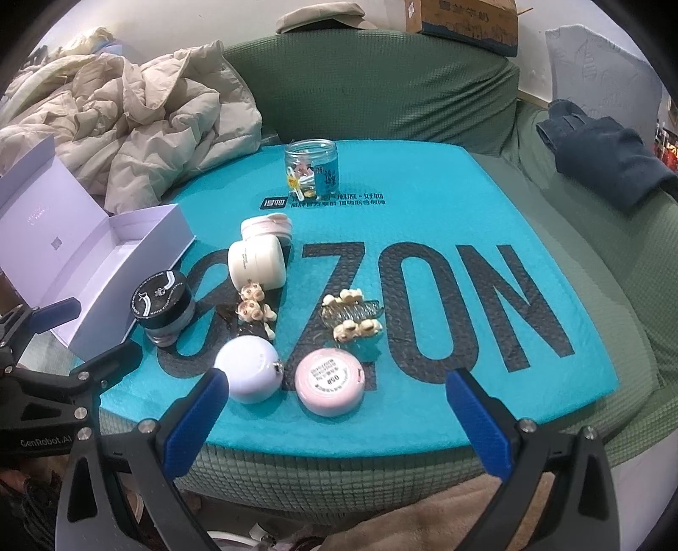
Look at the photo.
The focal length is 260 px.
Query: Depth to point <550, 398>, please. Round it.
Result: It's roughly 16 cm from the lens.
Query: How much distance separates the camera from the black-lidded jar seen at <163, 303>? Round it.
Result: The black-lidded jar seen at <163, 303> sits about 20 cm away.
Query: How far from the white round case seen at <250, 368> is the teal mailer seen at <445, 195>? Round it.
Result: approx 37 cm
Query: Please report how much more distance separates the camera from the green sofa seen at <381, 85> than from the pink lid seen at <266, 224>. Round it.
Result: by 24 cm
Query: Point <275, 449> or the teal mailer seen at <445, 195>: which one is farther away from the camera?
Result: The teal mailer seen at <445, 195>, I'd say.
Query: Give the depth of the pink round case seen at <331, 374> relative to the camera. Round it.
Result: Around 17 cm.
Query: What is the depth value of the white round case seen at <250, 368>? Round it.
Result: It's about 16 cm away.
